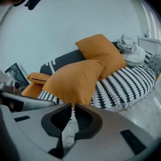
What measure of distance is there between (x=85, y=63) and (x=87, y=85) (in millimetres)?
140

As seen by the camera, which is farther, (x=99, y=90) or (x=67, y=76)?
(x=99, y=90)

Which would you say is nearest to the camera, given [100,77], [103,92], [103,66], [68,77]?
[68,77]

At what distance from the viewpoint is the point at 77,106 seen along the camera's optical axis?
9.3 centimetres

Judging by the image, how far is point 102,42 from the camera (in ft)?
1.34

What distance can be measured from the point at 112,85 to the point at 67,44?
0.70 metres

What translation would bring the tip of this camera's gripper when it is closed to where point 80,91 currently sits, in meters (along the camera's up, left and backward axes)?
(0.010, -0.024, -0.064)

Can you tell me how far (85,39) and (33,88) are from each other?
871mm

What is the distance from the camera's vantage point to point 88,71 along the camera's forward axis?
0.754ft

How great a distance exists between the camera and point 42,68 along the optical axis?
610 mm

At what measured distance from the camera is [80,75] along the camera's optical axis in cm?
20.3

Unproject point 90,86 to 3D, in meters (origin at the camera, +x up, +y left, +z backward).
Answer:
(-0.026, -0.042, -0.204)

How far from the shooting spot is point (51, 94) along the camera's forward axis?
1.312 ft

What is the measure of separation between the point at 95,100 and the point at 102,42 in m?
0.55

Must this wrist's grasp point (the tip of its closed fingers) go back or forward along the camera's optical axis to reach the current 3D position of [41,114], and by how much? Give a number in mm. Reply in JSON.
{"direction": "back", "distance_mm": 65}

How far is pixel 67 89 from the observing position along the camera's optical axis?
7.73 inches

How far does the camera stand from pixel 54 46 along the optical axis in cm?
51.8

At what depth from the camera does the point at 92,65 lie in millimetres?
272

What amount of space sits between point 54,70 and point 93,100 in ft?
2.08

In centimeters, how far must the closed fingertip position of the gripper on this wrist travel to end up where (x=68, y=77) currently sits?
13.8

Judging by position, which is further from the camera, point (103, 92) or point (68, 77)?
point (103, 92)

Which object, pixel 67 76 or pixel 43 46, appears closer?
pixel 67 76

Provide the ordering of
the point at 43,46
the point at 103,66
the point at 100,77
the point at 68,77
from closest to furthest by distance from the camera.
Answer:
the point at 68,77 < the point at 103,66 < the point at 100,77 < the point at 43,46

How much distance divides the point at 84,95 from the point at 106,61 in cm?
37.1

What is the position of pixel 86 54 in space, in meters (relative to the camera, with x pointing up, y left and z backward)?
(0.269, -0.066, -0.460)

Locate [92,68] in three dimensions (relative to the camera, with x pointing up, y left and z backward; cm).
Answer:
(6.7, -6.8, -25.9)

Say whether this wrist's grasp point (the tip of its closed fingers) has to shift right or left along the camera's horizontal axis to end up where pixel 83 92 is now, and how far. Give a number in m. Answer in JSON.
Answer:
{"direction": "right", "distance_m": 0.036}
